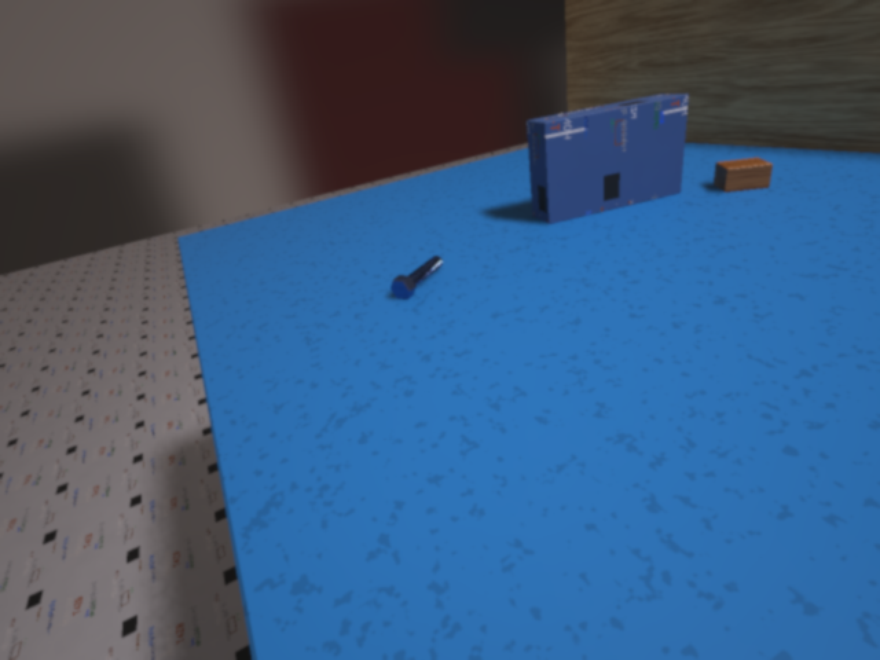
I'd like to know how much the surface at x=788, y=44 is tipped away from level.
~90°.
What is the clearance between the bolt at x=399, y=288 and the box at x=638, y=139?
~0.151 meters.
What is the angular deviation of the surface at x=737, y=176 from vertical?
~0°.
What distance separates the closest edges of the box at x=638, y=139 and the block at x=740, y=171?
~0.042 meters.
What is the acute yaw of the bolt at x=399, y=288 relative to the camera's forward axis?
~34°.
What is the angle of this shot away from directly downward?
~62°.
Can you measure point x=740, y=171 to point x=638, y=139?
~0.119 meters.
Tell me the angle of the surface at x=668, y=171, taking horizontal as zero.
~90°.
